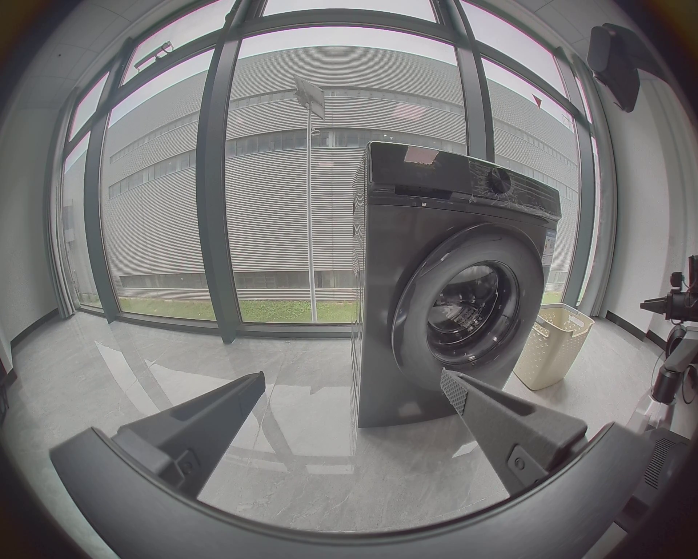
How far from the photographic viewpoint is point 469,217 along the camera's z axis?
0.343 metres

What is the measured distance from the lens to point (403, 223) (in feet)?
1.131

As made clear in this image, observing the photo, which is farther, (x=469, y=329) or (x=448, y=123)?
(x=448, y=123)

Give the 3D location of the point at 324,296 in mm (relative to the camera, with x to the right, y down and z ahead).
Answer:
(-137, 100, 1093)

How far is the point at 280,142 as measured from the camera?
0.822 meters

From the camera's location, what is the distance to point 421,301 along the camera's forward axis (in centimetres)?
38.3

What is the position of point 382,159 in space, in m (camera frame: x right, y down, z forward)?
(0.062, -0.216, 0.305)

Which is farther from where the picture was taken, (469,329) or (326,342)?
(326,342)

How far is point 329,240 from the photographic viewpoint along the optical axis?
99.5 centimetres

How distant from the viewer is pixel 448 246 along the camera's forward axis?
0.364 m

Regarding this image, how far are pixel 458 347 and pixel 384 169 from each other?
54.7 cm

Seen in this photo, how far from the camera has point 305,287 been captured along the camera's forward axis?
1.074m

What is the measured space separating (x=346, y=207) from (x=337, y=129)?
42.2cm

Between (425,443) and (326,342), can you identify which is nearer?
(425,443)

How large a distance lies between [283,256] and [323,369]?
0.629 metres

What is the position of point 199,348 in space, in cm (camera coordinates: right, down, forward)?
(-89.7, 41.9, 92.0)

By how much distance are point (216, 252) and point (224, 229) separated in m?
0.142

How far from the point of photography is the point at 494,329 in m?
0.477

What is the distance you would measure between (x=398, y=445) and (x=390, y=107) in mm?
1501

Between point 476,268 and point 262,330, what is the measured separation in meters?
1.129

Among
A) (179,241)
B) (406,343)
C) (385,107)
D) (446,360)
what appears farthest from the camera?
(179,241)

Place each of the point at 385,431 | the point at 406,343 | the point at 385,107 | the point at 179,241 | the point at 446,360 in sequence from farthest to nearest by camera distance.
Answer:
1. the point at 179,241
2. the point at 385,107
3. the point at 385,431
4. the point at 446,360
5. the point at 406,343

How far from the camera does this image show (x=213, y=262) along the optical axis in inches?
33.62
